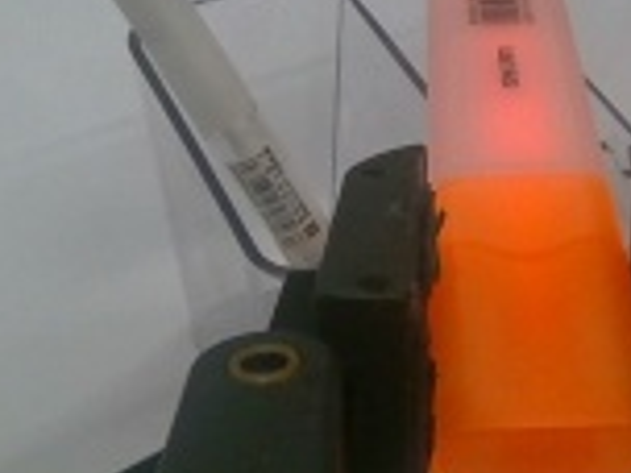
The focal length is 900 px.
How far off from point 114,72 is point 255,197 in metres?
0.141

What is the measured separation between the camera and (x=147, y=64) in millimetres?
156

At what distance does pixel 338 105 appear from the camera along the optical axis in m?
0.198

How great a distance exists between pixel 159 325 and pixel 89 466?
0.130ft

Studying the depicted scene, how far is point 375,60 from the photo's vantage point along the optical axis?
6.86 inches

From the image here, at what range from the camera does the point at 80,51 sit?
300 millimetres

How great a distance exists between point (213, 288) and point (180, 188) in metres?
0.047

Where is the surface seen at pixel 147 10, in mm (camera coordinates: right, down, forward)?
(-27, -37, 152)

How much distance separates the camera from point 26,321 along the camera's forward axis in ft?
0.800

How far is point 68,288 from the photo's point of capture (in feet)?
0.817

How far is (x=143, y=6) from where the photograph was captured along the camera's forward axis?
151 millimetres

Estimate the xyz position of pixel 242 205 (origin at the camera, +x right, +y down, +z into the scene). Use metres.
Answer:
(-0.013, -0.006, 0.177)

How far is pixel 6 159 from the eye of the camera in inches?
10.81
